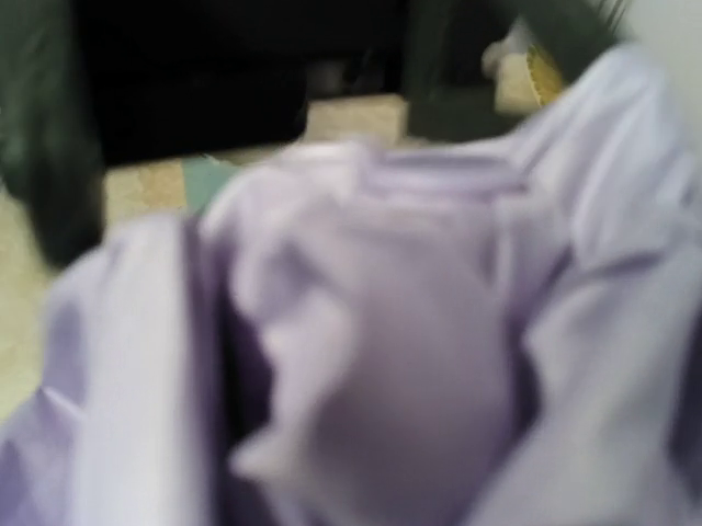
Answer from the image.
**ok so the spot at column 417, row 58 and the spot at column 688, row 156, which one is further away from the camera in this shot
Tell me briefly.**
The spot at column 417, row 58 is further.

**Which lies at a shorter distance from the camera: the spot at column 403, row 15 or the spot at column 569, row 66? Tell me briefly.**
The spot at column 569, row 66, it seems.

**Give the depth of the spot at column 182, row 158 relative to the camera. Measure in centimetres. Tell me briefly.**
Its depth is about 12.5 centimetres.

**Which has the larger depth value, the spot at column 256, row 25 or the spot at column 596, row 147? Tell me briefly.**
The spot at column 256, row 25 lies farther out.

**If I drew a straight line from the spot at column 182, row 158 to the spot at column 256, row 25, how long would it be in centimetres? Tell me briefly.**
Somewhere around 3.6 centimetres.

